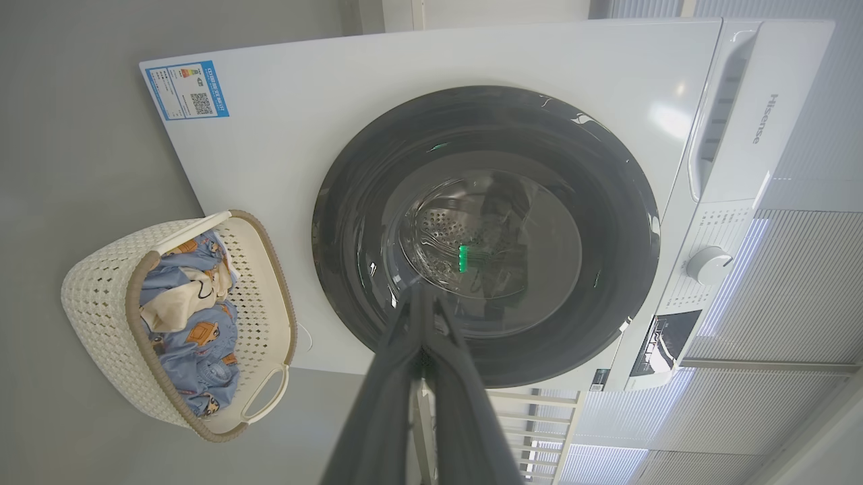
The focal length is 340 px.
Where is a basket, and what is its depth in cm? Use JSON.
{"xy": [100, 294], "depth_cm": 34.0}
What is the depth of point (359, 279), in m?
0.506
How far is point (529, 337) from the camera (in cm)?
53.4
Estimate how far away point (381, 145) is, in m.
0.406
